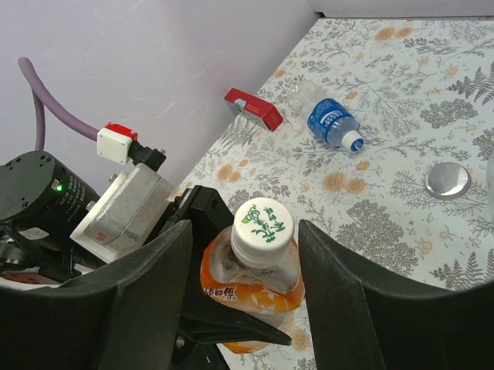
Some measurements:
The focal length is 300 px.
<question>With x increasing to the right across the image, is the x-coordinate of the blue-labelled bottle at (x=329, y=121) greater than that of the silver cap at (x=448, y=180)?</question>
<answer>no</answer>
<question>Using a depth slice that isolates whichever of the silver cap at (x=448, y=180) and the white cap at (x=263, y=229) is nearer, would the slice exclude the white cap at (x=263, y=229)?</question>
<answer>no</answer>
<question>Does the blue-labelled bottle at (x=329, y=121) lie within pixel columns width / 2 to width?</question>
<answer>yes</answer>
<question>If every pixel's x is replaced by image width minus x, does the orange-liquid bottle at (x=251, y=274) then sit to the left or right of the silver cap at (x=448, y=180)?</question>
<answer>right</answer>
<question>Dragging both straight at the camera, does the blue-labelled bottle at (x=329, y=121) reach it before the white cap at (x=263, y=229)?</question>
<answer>no</answer>
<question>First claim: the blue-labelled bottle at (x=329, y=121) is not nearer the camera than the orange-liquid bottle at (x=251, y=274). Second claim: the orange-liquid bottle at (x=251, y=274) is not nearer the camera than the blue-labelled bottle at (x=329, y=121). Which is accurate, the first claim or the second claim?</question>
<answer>the first claim</answer>
